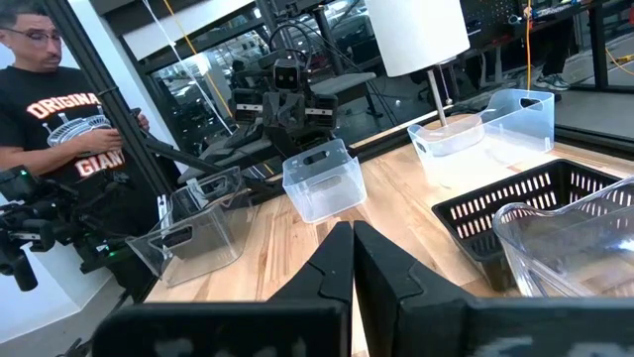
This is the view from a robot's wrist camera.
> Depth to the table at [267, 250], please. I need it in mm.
About 544 millimetres.
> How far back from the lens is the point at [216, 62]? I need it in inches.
About 144.9 inches.
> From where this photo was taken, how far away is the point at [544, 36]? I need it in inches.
About 102.9 inches.
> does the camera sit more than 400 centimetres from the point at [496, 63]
No.
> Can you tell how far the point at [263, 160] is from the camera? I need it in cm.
About 115.9 centimetres.
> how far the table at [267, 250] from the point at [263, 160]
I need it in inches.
About 25.8 inches.
